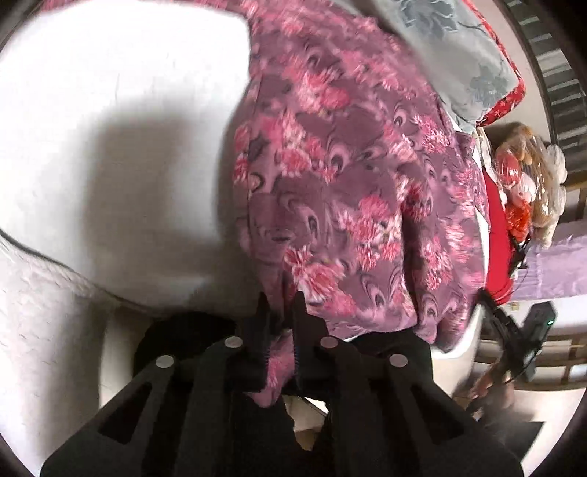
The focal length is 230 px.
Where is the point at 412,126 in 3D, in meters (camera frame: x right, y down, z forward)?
(0.124, -0.110, 0.173)

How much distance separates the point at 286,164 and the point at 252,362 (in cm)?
9.4

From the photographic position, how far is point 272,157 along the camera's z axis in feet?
0.368

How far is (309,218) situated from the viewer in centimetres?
11.5

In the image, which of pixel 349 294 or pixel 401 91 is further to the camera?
pixel 401 91

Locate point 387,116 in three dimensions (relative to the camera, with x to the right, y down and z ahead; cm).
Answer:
(8.2, -9.8, 14.6)

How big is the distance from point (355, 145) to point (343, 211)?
0.043 m

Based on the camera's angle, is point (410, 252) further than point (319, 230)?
Yes

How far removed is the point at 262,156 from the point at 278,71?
0.190ft

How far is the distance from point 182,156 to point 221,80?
0.053m

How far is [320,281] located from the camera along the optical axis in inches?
4.73

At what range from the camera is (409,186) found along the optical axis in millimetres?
147

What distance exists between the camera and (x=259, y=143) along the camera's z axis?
112mm

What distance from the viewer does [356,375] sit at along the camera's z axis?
57 mm

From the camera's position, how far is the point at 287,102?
11.0cm

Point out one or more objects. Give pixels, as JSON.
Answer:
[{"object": "white bedsheet", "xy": [110, 147]}, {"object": "red cloth", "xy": [496, 238]}, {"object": "grey flowered cloth", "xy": [451, 50]}]

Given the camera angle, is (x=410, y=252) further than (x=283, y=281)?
Yes

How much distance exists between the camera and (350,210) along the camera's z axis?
124 mm
